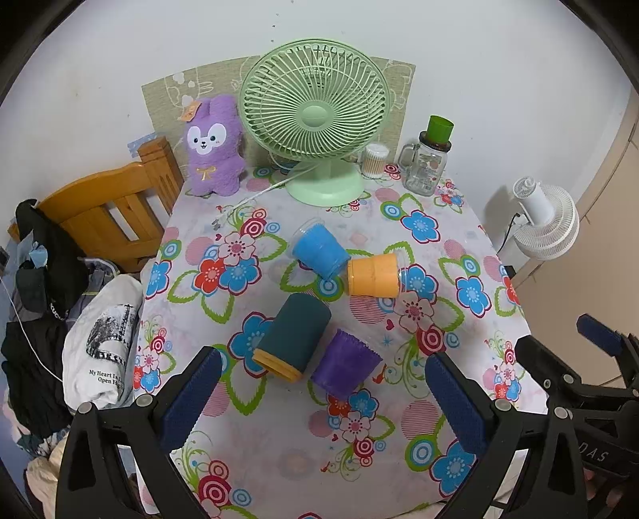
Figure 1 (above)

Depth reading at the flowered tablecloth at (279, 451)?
It's about 10.2 in away.

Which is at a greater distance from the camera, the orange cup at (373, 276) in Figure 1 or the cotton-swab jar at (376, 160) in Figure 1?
The cotton-swab jar lies farther out.

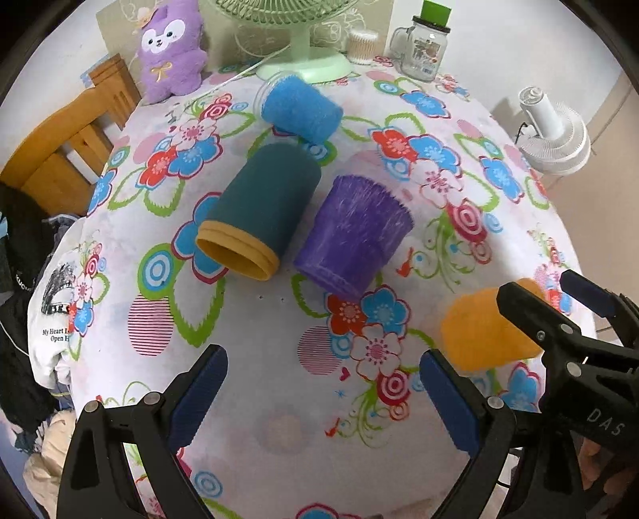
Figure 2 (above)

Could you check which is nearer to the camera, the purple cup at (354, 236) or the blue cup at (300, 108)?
The purple cup is nearer.

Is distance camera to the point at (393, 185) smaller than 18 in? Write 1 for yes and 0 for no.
1

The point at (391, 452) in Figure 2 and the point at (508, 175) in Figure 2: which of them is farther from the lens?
It's the point at (508, 175) in Figure 2.

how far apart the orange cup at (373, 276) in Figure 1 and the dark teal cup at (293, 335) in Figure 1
Roughly 5.4 in.

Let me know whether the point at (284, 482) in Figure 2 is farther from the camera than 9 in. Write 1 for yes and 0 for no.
0

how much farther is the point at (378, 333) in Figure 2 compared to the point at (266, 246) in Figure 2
1.2 in more distance.

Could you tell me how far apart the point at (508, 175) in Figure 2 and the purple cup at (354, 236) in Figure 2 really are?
Looks like 12.2 in.

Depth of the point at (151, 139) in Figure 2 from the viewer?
Depth: 10.4 in.

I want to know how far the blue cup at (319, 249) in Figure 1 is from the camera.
Roughly 14.2 in from the viewpoint.

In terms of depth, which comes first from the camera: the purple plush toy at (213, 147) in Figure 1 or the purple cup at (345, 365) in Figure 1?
That's the purple cup.

